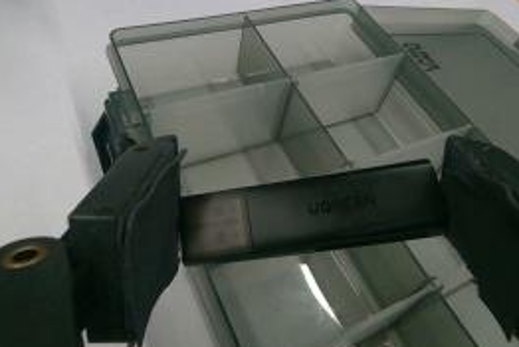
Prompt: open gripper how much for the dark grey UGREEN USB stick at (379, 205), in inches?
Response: 0.5 in

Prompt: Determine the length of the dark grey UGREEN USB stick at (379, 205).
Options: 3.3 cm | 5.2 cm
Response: 5.2 cm

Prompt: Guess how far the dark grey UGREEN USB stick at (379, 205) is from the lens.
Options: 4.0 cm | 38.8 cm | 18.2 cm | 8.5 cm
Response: 8.5 cm

